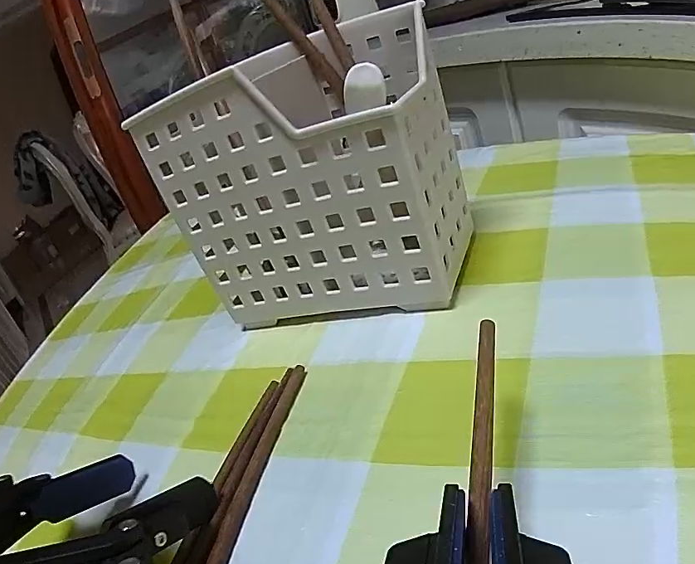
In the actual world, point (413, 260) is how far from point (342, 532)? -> About 13.0 centimetres.
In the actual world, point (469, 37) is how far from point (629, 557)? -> About 57.4 centimetres.
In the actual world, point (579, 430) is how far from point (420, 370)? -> About 8.0 centimetres.
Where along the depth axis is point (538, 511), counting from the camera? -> 14.6 centimetres.
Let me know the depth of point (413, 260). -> 24.5 centimetres, roughly.
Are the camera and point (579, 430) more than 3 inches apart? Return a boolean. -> True
